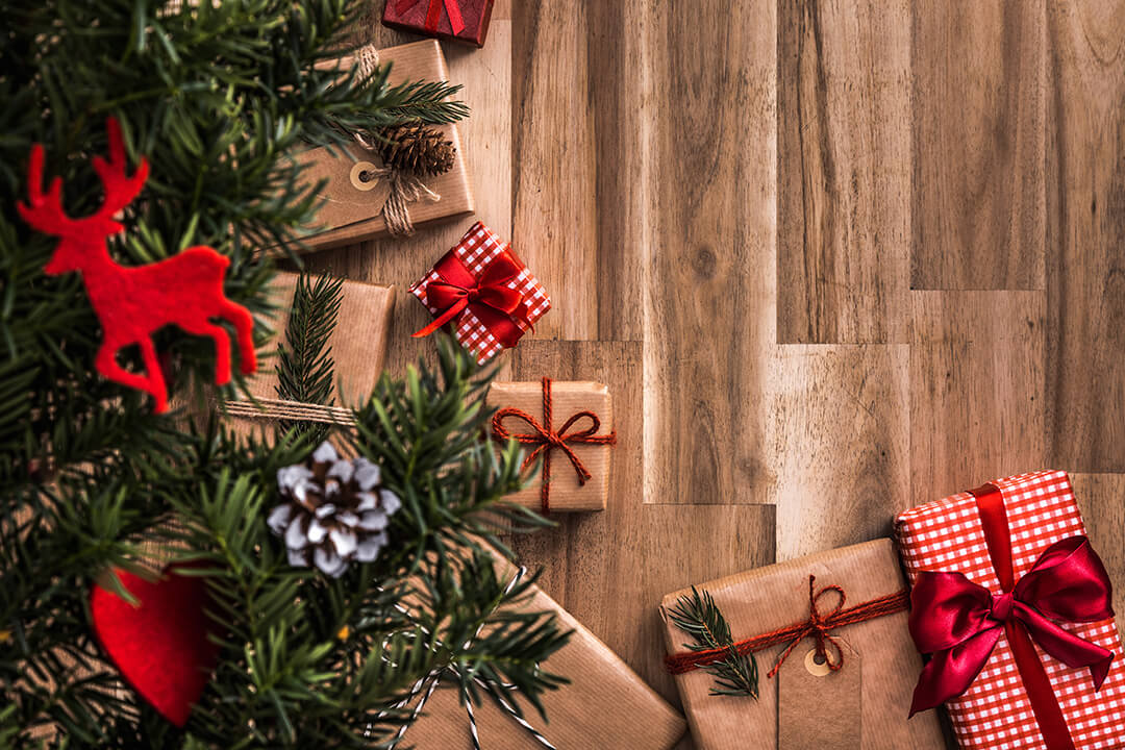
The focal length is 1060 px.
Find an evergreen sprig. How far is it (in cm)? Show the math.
Location: (309, 348)
Opposite edges: (298, 430), (321, 276)
Apparent size = sqrt((321 - 298)^2 + (430 - 276)^2) = 156 px
Physical size: about 10.0 cm
Depth = focal length * physical size / apparent size = 1060 * 10.0 / 156 = 67.9 cm
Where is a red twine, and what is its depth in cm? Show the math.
Location: (799, 632)
Opposite edges: (669, 670), (909, 598)
Apparent size = sqrt((909 - 669)^2 + (670 - 598)^2) = 251 px
Physical size: about 20.3 cm
Depth = focal length * physical size / apparent size = 1060 * 20.3 / 251 = 85.7 cm
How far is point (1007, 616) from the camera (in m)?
0.84
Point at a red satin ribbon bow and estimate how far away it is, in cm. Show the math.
Location: (986, 616)
Opposite edges: (919, 649), (1110, 585)
Apparent size = sqrt((1110 - 919)^2 + (649 - 585)^2) = 201 px
Physical size: about 15.8 cm
Depth = focal length * physical size / apparent size = 1060 * 15.8 / 201 = 83.3 cm
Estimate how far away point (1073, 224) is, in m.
0.91
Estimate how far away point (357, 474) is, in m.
0.47
